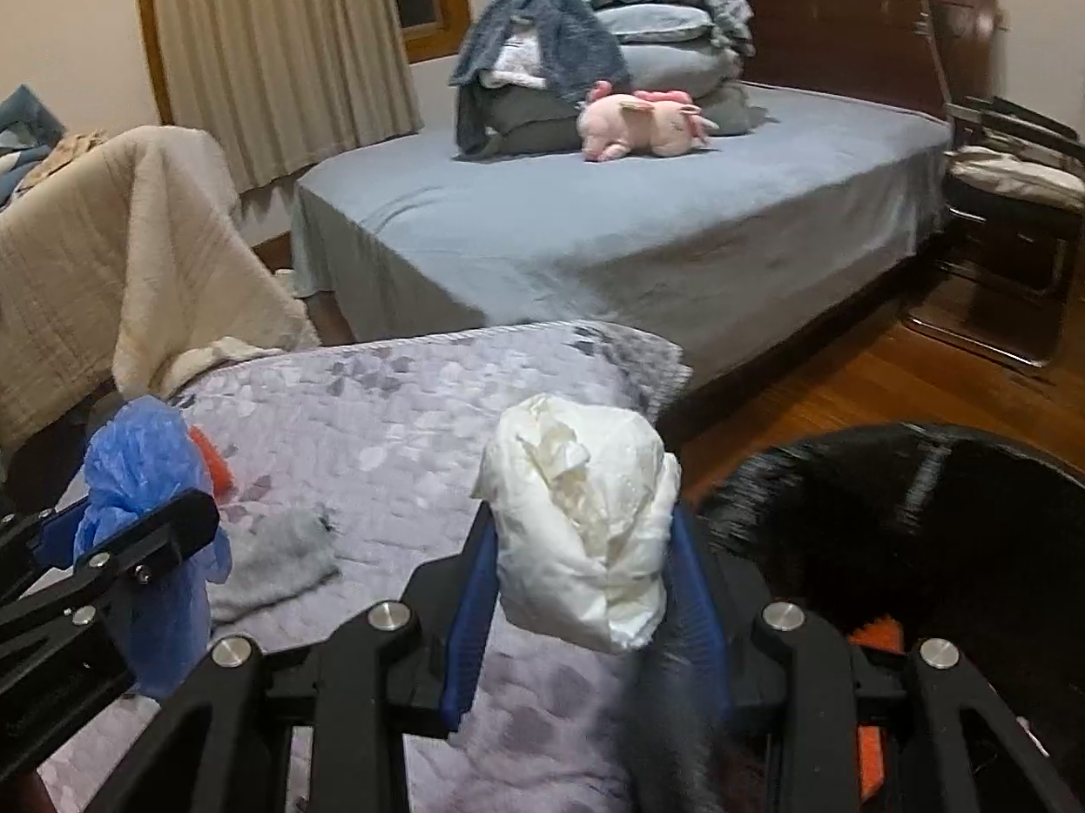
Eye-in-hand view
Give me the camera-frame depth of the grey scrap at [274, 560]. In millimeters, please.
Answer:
274 millimeters from the camera.
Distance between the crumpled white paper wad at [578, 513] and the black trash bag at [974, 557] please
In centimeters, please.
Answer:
About 33.3 centimeters.
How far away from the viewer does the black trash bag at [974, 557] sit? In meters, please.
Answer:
Looks like 0.280 meters.
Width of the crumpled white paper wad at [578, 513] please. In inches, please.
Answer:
I'd estimate 1.5 inches.
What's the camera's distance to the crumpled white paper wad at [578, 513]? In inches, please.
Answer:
About 4.1 inches.
